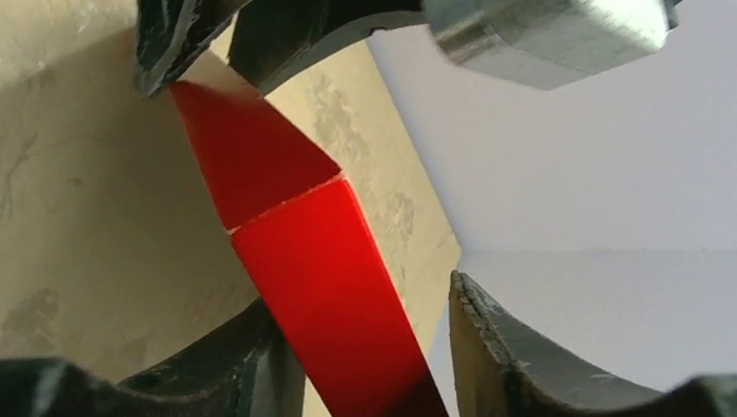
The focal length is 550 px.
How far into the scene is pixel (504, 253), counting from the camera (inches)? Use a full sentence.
Pixel (504, 253) has a depth from the camera of 37.8in.

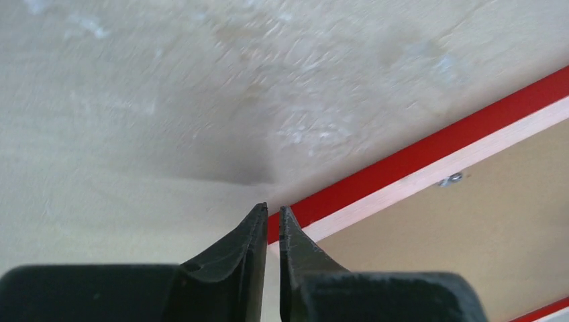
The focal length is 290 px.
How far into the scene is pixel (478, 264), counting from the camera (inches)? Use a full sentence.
Pixel (478, 264) has a depth from the camera of 10.4in.

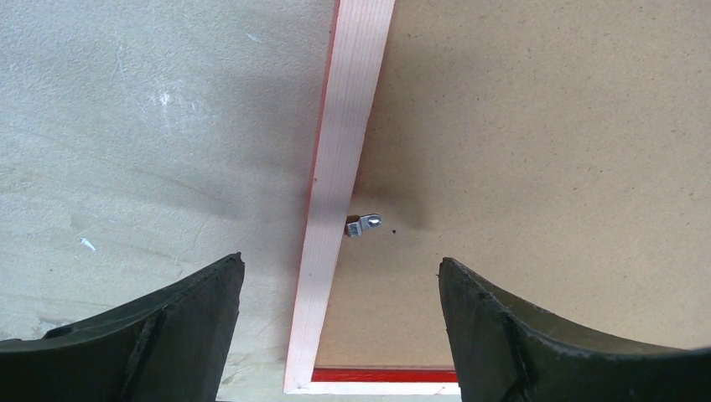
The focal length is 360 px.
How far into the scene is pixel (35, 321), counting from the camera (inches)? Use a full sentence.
Pixel (35, 321) has a depth from the camera of 7.5in.

